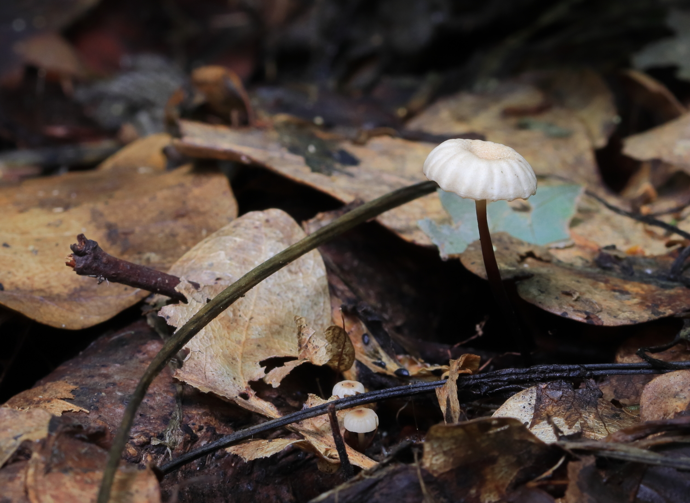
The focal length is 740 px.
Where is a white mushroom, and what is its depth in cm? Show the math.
Pixel: (484, 185)
Opposite edges: (469, 139), (527, 359)
Span in the image = √((527 − 469)² + (359 − 139)²) = 228 px
True span ≈ 2.7 cm
Distance from the camera = focal length × true span ÷ span in the image = 740 × 2.7 ÷ 228 = 8.8 cm
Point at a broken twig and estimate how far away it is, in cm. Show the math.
Pixel: (232, 297)
Opposite edges: (100, 488), (431, 182)
Span in the image = √((431 − 100)² + (488 − 182)²) = 451 px
True span ≈ 5.6 cm
Distance from the camera = focal length × true span ÷ span in the image = 740 × 5.6 ÷ 451 = 9.2 cm
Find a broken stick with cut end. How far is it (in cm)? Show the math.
Pixel: (120, 269)
Opposite edges: (71, 253), (197, 287)
Span in the image = √((197 − 71)² + (287 − 253)²) = 131 px
True span ≈ 1.6 cm
Distance from the camera = focal length × true span ÷ span in the image = 740 × 1.6 ÷ 131 = 9.0 cm
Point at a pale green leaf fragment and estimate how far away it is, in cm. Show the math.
Pixel: (506, 219)
Opposite edges: (422, 230), (574, 209)
Span in the image = √((574 − 422)² + (230 − 209)²) = 153 px
True span ≈ 2.5 cm
Distance from the camera = focal length × true span ÷ span in the image = 740 × 2.5 ÷ 153 = 12.1 cm
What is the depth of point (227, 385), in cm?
9.2
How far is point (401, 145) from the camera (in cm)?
14.6
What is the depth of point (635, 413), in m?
0.09
